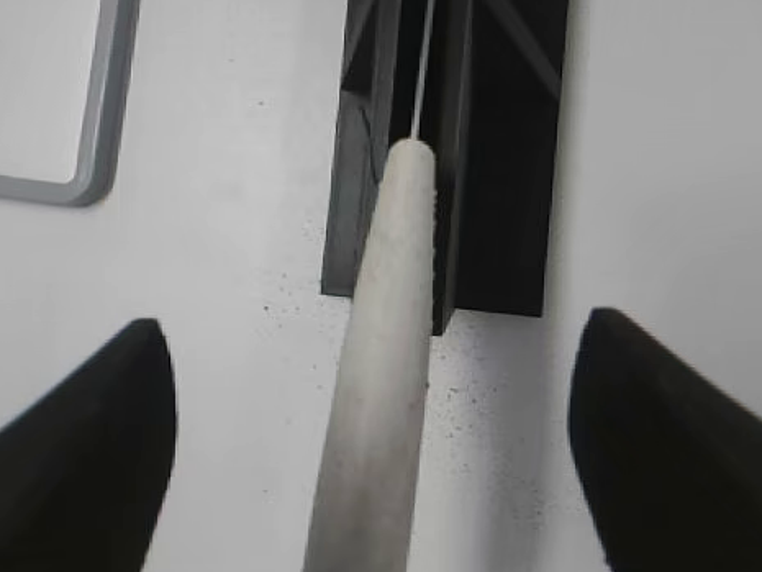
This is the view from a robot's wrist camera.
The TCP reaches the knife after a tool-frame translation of 0.0 in to the right, 0.6 in down and 0.6 in forward.
